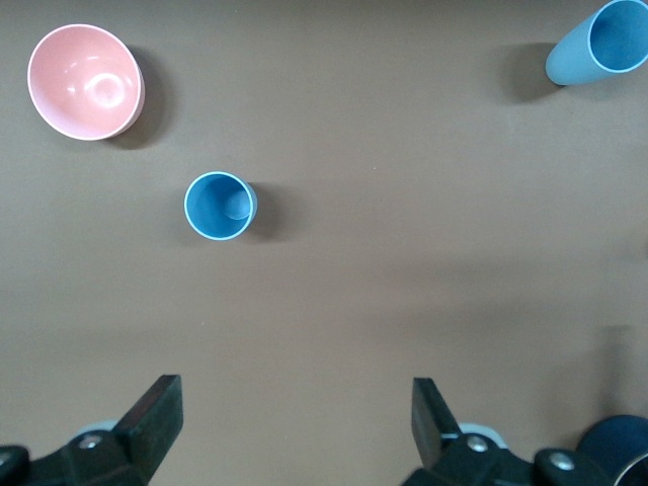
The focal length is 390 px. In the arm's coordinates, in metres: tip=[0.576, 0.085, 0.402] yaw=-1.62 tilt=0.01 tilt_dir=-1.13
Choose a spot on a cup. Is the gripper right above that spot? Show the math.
Cup: pixel (221, 203)
Spot straight below the gripper: (313, 255)
Offset right in the image ≈ -0.127 m
Offset up in the image ≈ 0.077 m
Image right, in the arm's axes = (cos(yaw), sin(yaw)) = (cos(-1.62), sin(-1.62)) = (-0.049, -0.999)
Image up, in the arm's axes = (-sin(yaw), cos(yaw)) = (0.999, -0.049)
Move = offset right × image right + offset up × image up = -0.127 × (-0.049, -0.999) + 0.077 × (0.999, -0.049) = (0.083, 0.123) m
Target = tip + move = (0.576, 0.085) + (0.083, 0.123) = (0.659, 0.208) m
Length of the move = √(0.083² + 0.123²) = 0.148 m
Lined up (within 0.02 m)? 0.148 ≥ 0.02, so no
